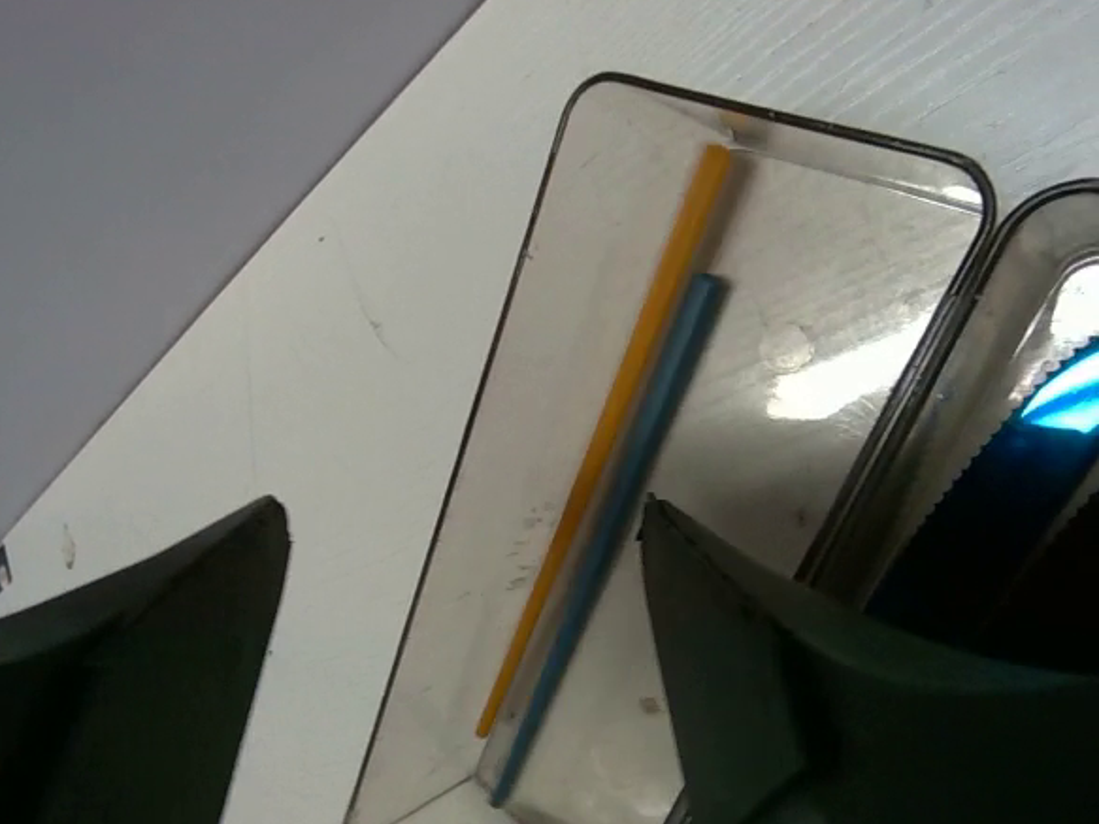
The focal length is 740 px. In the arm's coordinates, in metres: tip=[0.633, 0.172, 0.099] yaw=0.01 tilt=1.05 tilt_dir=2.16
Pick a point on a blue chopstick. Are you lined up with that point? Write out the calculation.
Blue chopstick: at (604, 540)
Spot straight below the gripper: (659, 483)
Gap right in the picture ≈ -0.017 m
Gap up in the picture ≈ -0.019 m
Picture right, in the arm's axes = (cos(yaw), sin(yaw)) = (cos(0.01), sin(0.01)) = (1.000, 0.010)
Picture up, in the arm's axes = (-sin(yaw), cos(yaw)) = (-0.010, 1.000)
Move = gap right × picture right + gap up × picture up = -0.017 × (1.000, 0.010) + (-0.019) × (-0.010, 1.000) = (-0.017, -0.019) m
Target = tip + move = (0.633, 0.172) + (-0.017, -0.019) = (0.616, 0.153) m
Length of the move = √((-0.017)² + (-0.019)²) = 0.025 m
Lined up (within 0.02 m)? 0.025 ≥ 0.02, so no
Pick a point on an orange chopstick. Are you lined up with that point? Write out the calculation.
Orange chopstick: at (600, 445)
Spot straight below the gripper: (659, 483)
Gap right in the picture ≈ -0.017 m
Gap up in the picture ≈ 0.009 m
Picture right, in the arm's axes = (cos(yaw), sin(yaw)) = (cos(0.01), sin(0.01)) = (1.000, 0.010)
Picture up, in the arm's axes = (-sin(yaw), cos(yaw)) = (-0.010, 1.000)
Move = gap right × picture right + gap up × picture up = -0.017 × (1.000, 0.010) + 0.009 × (-0.010, 1.000) = (-0.017, 0.009) m
Target = tip + move = (0.633, 0.172) + (-0.017, 0.009) = (0.616, 0.181) m
Length of the move = √((-0.017)² + 0.009²) = 0.019 m
Lined up (within 0.02 m)? 0.019 < 0.02, so yes
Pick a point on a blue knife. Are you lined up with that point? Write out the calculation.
Blue knife: at (1066, 385)
Spot straight below the gripper: (659, 483)
Gap right in the picture ≈ 0.089 m
Gap up in the picture ≈ 0.028 m
Picture right, in the arm's axes = (cos(yaw), sin(yaw)) = (cos(0.01), sin(0.01)) = (1.000, 0.010)
Picture up, in the arm's axes = (-sin(yaw), cos(yaw)) = (-0.010, 1.000)
Move = gap right × picture right + gap up × picture up = 0.089 × (1.000, 0.010) + 0.028 × (-0.010, 1.000) = (0.089, 0.029) m
Target = tip + move = (0.633, 0.172) + (0.089, 0.029) = (0.722, 0.201) m
Length of the move = √(0.089² + 0.029²) = 0.094 m
Lined up (within 0.02 m)? 0.094 ≥ 0.02, so no
